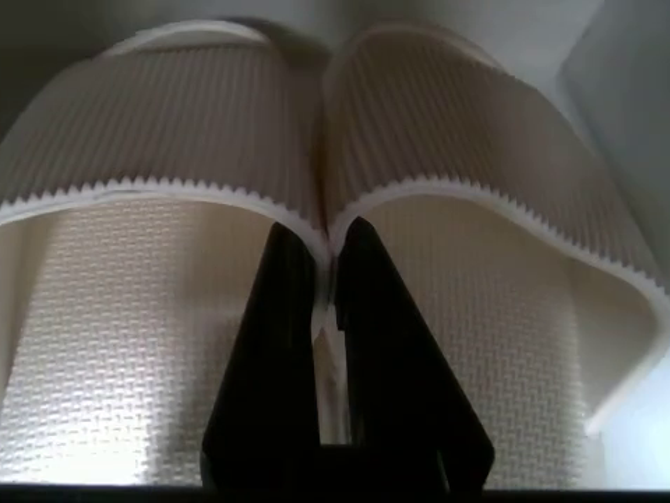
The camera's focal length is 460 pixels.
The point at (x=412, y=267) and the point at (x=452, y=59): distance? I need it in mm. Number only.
68
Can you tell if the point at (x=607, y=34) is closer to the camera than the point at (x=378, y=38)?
No
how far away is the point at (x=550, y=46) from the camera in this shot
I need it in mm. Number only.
259
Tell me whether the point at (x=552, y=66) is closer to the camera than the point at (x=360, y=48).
No
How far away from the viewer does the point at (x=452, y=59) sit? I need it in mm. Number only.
151
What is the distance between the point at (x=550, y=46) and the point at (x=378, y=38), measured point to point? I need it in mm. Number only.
141
